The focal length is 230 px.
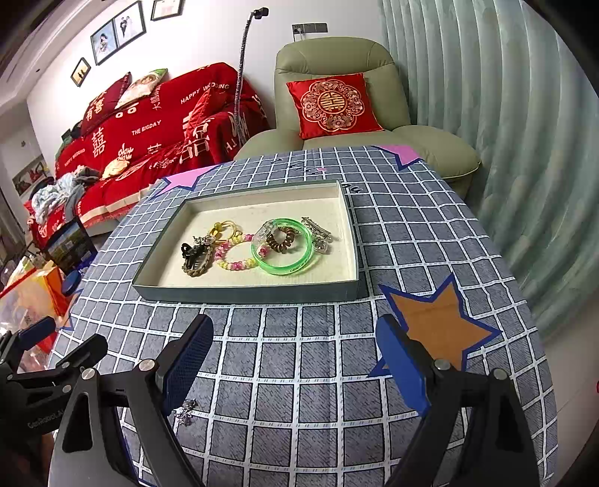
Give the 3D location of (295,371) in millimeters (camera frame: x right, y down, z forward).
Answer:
(2, 109, 197)

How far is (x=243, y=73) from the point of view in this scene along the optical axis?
130.7cm

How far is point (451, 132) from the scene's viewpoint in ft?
2.73

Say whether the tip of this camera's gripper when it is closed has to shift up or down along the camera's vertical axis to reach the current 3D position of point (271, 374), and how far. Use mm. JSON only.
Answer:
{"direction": "down", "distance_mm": 76}

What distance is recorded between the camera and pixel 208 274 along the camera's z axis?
0.30m

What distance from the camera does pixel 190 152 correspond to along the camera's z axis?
0.93m

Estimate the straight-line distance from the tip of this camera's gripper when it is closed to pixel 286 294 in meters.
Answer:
0.11

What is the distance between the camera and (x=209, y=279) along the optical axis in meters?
0.29

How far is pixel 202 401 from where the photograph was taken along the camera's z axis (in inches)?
7.14

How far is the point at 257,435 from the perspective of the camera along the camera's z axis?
0.513ft

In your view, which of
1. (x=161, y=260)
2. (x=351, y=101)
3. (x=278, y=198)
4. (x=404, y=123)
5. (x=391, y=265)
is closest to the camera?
(x=391, y=265)

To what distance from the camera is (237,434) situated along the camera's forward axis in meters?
0.16

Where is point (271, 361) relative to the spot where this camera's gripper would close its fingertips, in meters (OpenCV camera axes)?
(-0.022, 0.066, 0.079)

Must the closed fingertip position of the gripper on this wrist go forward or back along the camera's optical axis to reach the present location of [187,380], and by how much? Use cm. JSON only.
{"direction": "back", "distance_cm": 5.2}

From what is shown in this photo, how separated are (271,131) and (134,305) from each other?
3.081 ft

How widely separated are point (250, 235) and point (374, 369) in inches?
9.48

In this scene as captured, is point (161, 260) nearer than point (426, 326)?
No

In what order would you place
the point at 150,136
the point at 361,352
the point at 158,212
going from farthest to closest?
the point at 150,136 → the point at 158,212 → the point at 361,352

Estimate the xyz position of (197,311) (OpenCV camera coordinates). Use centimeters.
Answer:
(-11.8, 6.8, 26.0)

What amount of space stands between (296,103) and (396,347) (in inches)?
48.52

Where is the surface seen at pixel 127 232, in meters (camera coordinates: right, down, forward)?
(-0.390, -0.056, 0.436)

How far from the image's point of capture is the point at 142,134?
1355 mm

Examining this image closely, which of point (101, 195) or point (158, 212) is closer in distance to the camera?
point (158, 212)

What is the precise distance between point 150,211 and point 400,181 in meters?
0.57

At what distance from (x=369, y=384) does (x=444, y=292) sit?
142mm

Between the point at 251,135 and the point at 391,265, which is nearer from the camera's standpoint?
the point at 391,265

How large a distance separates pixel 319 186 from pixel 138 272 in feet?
1.04
